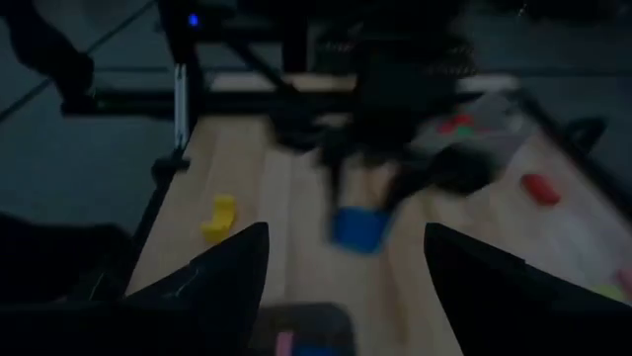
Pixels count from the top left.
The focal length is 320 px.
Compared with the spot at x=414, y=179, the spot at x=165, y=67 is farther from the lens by 98.6 inches.
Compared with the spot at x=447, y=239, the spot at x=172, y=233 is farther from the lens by 14.3 inches.
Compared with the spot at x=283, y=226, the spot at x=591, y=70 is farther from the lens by 93.2 inches.
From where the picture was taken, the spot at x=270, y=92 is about 28.5 inches away.
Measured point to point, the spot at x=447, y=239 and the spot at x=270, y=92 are 26.9 inches apart.
